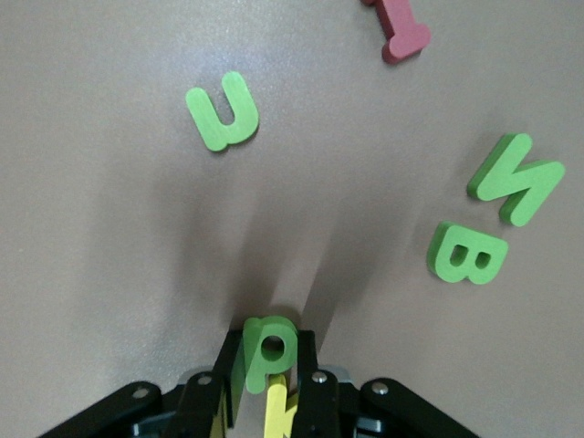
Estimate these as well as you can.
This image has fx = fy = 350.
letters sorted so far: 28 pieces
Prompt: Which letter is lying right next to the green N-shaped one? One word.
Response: B

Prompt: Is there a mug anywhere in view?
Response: No, there's no mug in view.

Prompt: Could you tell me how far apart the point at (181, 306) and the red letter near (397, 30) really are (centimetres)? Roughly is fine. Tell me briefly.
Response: Roughly 14 cm.

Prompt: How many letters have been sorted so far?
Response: 28 pieces

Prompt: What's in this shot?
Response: A black gripper at the bottom edge with a green P and a yellow letter at its fingers, plus green U, N and B letters and a pinkish-red letter on a plain grey surface.

